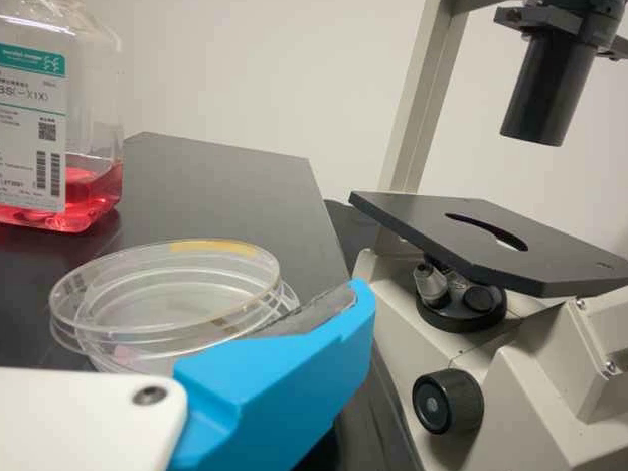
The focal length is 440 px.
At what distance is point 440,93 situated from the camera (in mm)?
450

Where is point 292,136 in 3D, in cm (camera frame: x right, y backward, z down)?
(-5.3, -106.9, -24.2)

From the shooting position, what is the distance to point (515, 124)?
0.34 metres

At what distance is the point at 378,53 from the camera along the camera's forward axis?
101.3 cm

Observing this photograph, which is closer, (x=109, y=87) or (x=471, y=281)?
(x=109, y=87)

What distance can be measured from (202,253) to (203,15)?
90.8 centimetres

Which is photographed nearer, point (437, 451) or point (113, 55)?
point (113, 55)

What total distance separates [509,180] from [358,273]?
0.84m

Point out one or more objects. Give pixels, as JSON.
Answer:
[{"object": "lid", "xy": [166, 288]}]

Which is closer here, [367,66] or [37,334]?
[37,334]

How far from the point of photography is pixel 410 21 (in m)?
0.99

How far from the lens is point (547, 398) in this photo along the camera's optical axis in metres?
0.29

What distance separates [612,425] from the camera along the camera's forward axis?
0.29 meters

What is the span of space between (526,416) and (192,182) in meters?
0.34

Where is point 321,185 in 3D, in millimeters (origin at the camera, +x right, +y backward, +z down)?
(19, -1113, -127)

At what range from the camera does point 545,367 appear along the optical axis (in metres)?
0.30

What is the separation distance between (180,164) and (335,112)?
63.0 centimetres

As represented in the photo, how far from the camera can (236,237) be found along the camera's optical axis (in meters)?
0.32
